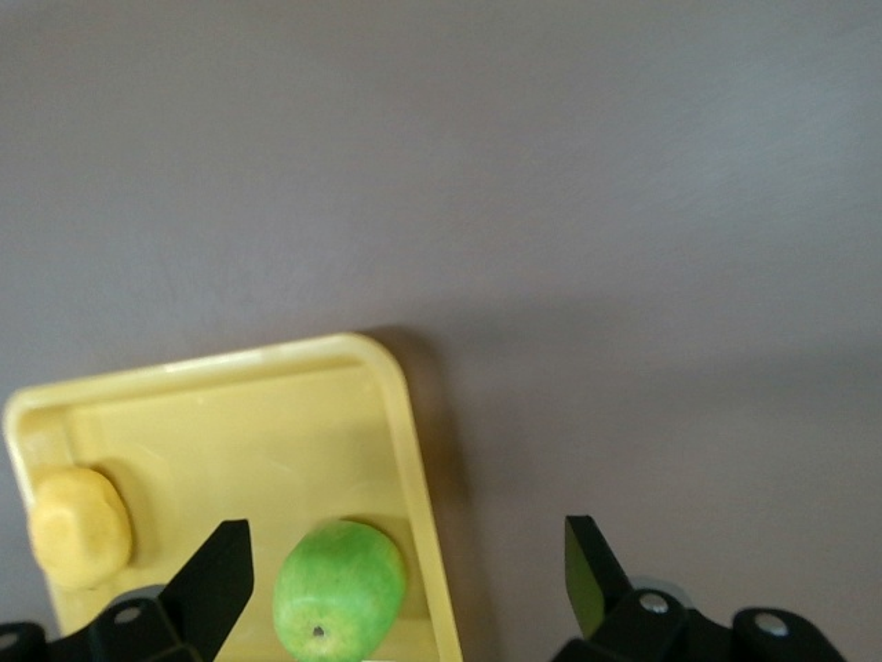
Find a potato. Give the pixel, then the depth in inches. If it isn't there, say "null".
(79, 523), 14.5 inches
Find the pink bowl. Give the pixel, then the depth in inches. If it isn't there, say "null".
null
